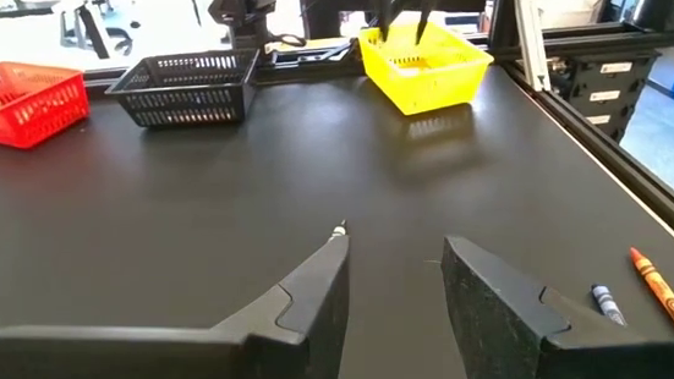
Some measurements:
Q1. Tell me the distance from the camera to the point at (376, 109). (in m)
A1. Around 0.471 metres.

Q2. is the point at (420, 187) further away than 0.2 metres from cam
Write 1 for yes and 0 for no.
A2. 1

Q3. How much greater is the camera distance to the point at (398, 127) than to the point at (509, 168), in m?
A3. Around 0.072 metres.

Q4. need distance the point at (425, 7) to the point at (509, 168)
(in m)
A4. Around 0.225 metres.

Q5. What's the depth of the point at (418, 358) in this frame, in m?
A5. Around 0.227 metres.

Q6. Could you estimate how far the point at (425, 7) is from the camera, in m?
A6. Around 0.461 metres.

Q7. What is the depth value of the point at (338, 80), in m?
A7. Around 0.548 metres.

Q8. Now find how far the point at (376, 109) is from the point at (338, 80). (in m)
A8. Around 0.105 metres.

